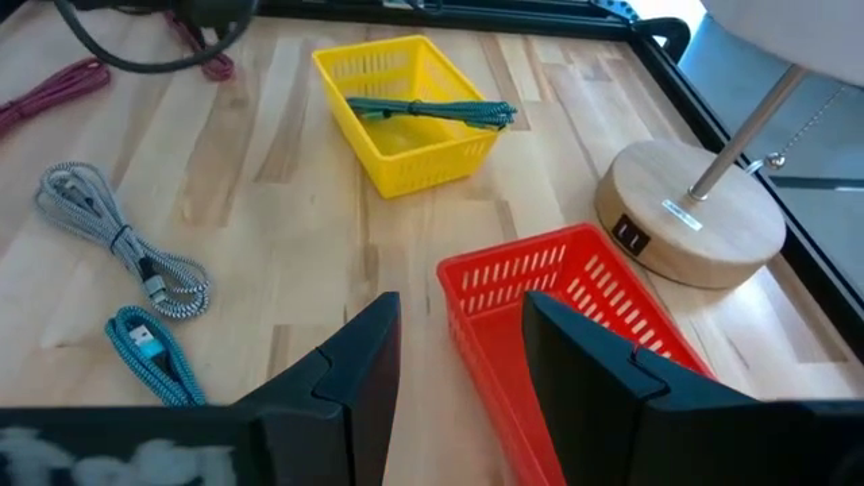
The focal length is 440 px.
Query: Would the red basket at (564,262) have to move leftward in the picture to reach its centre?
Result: Yes
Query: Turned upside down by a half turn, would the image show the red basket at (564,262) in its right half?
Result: No
